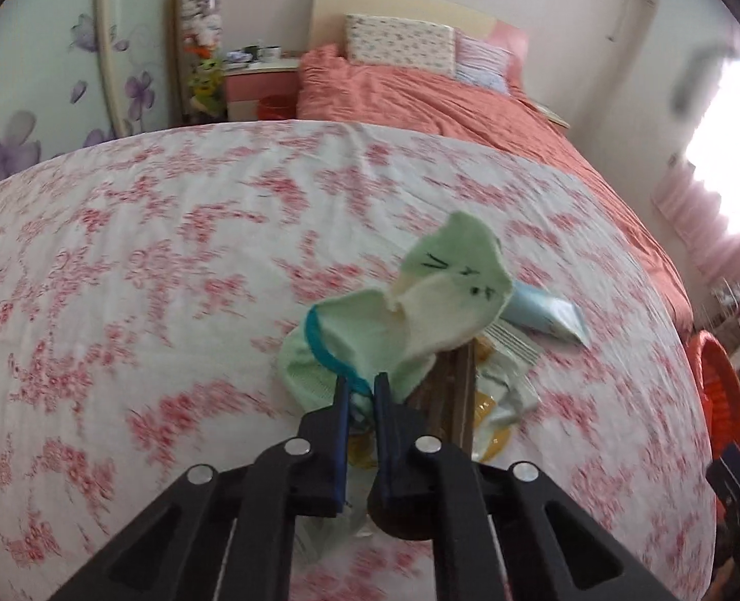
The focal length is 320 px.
viewer distance to the bed located at (466, 109) - 1.252m
camera-nearest of the pale green sock located at (390, 329) and the floral tablecloth located at (160, 283) - the pale green sock
larger camera distance the point at (472, 50) or the point at (500, 158) - the point at (472, 50)
the point at (187, 428) camera depth - 0.116m
